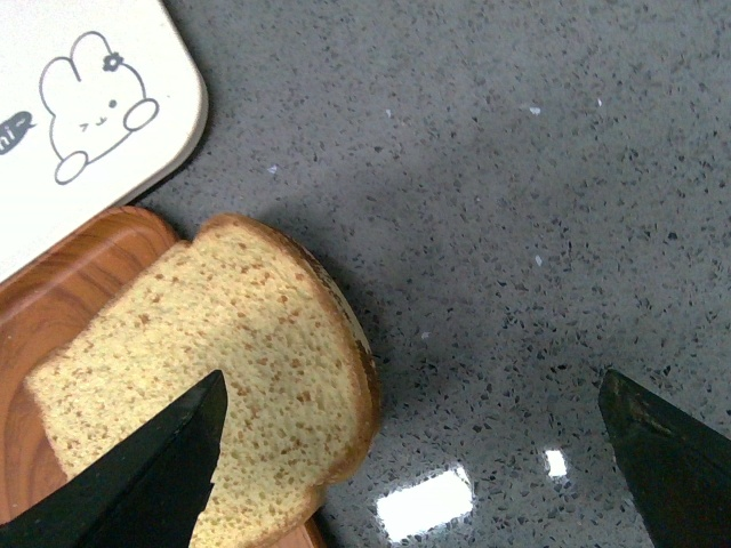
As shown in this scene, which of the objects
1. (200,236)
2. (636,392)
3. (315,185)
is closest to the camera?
(636,392)

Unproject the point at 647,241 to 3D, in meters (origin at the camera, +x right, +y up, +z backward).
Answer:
(0.100, 0.013, -0.160)

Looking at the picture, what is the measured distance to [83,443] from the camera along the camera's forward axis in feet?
0.590

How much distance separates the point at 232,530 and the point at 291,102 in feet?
0.569

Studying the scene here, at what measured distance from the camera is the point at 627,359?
15.7 cm

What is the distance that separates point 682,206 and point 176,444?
0.174 meters

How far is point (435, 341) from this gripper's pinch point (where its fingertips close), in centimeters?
7.6

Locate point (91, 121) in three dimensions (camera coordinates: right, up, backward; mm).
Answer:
(-139, 80, -229)

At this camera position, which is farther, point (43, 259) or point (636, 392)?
point (43, 259)

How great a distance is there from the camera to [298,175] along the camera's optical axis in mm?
199

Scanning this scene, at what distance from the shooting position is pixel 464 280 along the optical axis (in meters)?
0.174

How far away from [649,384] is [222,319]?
0.149 m

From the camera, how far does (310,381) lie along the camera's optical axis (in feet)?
0.483

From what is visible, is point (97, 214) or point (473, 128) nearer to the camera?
point (473, 128)

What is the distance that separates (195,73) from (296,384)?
151 mm

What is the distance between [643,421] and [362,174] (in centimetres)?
13.8

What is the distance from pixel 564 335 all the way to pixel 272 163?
0.459ft

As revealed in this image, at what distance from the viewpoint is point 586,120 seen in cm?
17.1

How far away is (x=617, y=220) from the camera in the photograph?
0.164 metres

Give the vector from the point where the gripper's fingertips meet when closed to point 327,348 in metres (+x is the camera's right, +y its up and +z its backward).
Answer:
(-0.020, 0.000, -0.045)

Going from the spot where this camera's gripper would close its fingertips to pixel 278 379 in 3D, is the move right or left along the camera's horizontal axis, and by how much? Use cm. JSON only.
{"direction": "left", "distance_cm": 3.7}

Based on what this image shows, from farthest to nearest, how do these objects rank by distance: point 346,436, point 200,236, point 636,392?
point 200,236, point 346,436, point 636,392

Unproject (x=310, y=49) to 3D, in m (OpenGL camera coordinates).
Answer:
(-0.025, 0.104, -0.206)

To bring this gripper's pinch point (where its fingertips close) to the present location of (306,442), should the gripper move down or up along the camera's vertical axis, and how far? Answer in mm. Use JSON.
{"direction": "down", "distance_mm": 30}

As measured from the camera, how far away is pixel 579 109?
0.172 meters

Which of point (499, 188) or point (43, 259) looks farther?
point (43, 259)

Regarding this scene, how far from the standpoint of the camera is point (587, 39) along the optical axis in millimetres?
175
